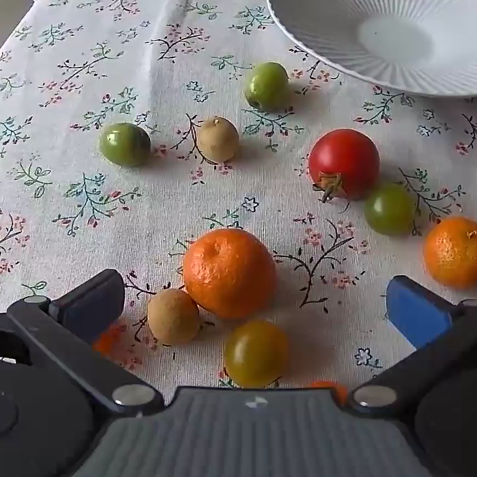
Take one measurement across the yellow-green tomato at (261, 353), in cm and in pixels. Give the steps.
Actual size ≈ 2.8 cm
Endpoints: (223, 353), (289, 353)
Apparent size = 289 - 223 = 66 px
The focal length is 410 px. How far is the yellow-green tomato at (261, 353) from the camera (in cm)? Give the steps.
Distance from the camera = focal length × actual size / apparent size = 410 × 2.8 / 66 = 17.4 cm
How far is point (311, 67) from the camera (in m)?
0.30
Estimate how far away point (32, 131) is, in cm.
27.4
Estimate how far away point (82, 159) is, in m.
0.26
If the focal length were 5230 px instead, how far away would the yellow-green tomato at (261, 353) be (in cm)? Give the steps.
Distance from the camera = focal length × actual size / apparent size = 5230 × 2.8 / 66 = 221.9 cm
